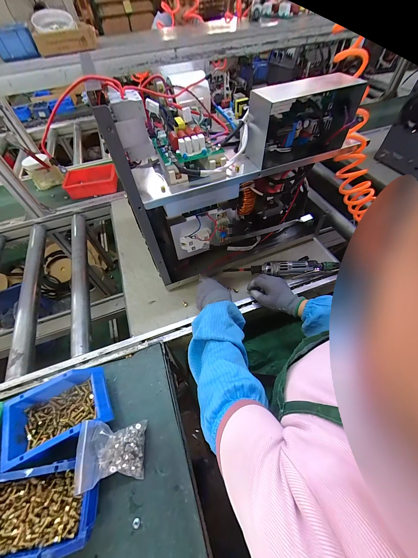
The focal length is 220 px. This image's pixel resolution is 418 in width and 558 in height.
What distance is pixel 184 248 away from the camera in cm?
55.6

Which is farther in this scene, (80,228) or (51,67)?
(80,228)

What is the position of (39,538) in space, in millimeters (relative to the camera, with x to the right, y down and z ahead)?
(-236, 360, 299)

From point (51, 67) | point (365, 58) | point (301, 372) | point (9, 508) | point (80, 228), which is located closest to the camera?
point (301, 372)

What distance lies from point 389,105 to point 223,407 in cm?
170.0

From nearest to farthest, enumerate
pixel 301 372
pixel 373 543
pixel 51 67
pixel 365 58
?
pixel 373 543 < pixel 301 372 < pixel 365 58 < pixel 51 67

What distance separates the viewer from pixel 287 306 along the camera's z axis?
0.514m

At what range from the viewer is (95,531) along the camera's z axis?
33.3 centimetres

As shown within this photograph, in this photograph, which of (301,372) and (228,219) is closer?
(301,372)

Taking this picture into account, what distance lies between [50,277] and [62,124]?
927 mm

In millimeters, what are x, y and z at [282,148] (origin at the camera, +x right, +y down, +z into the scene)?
(148, -263, 433)

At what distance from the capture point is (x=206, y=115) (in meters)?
0.451

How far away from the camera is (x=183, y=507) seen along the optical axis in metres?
0.342

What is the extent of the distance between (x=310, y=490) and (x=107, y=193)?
978 millimetres

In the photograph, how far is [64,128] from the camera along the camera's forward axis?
1.248 meters

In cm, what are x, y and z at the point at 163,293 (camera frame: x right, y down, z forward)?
(-12.8, 4.0, 60.4)

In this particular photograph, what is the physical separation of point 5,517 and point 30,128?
5.686 feet

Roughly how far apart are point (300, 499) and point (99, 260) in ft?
5.474

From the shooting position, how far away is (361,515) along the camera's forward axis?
0.118 metres

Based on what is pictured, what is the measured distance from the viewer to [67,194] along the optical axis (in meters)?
0.872

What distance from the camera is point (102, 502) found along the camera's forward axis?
0.354 meters

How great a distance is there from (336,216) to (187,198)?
54.6 cm

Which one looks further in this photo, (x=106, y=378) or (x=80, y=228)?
(x=80, y=228)
